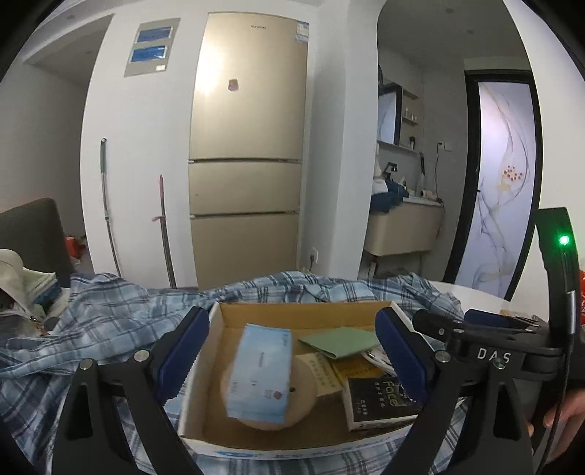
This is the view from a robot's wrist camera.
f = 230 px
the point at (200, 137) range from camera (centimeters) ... 82.4
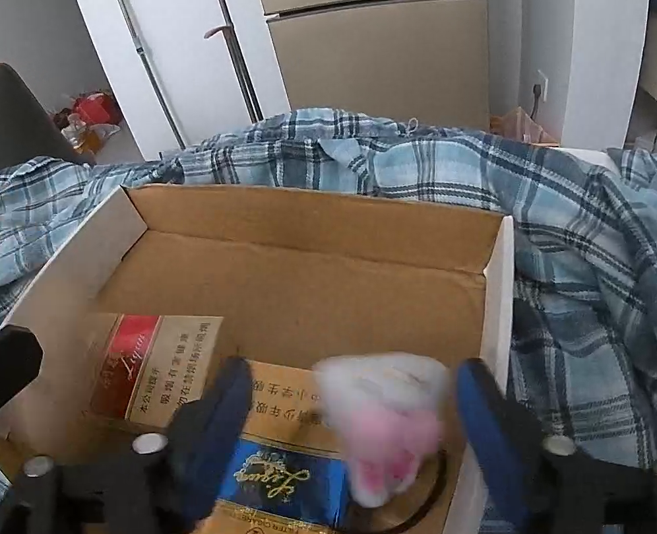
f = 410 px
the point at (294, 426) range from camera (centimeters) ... 13.9
